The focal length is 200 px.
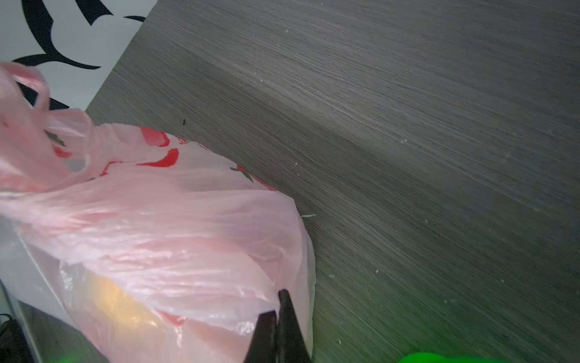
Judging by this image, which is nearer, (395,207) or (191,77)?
(395,207)

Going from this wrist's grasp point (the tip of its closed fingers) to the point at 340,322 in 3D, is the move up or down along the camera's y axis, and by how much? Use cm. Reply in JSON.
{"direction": "down", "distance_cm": 7.3}

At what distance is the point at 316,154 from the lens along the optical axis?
232mm

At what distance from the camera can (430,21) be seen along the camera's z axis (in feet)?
0.743

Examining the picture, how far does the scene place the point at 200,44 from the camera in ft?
1.064

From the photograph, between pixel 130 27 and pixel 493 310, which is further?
pixel 130 27

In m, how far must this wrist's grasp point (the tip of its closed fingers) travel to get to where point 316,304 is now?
0.128

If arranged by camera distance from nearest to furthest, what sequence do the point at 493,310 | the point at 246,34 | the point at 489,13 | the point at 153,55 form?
the point at 493,310
the point at 489,13
the point at 246,34
the point at 153,55

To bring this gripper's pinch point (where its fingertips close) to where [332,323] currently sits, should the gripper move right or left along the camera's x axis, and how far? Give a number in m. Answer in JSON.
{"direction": "right", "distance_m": 0.048}

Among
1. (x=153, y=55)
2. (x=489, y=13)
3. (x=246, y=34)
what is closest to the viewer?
(x=489, y=13)

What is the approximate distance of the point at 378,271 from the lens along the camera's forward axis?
0.191 metres

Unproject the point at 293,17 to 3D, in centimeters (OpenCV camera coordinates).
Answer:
(1.7, -21.3, 28.1)

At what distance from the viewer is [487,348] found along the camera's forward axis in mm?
160

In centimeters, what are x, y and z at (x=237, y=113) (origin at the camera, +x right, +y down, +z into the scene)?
(-5.9, -8.7, 27.6)

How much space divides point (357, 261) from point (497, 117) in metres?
0.182

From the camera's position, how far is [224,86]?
29.2 cm

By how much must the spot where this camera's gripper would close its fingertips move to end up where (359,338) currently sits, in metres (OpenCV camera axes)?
(0.071, 0.082, 0.091)

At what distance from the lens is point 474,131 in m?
0.192

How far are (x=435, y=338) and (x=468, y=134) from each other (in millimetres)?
174

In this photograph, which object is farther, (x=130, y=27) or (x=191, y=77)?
(x=130, y=27)

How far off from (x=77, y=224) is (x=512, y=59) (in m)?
0.351

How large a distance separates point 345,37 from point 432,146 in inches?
6.32

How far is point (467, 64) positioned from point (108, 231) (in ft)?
1.041

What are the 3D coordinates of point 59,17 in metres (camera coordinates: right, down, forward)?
(-0.374, -0.259, 0.340)

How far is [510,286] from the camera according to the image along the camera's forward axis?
0.163 m

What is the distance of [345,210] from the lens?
0.211 m

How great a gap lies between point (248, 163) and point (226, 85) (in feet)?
0.388
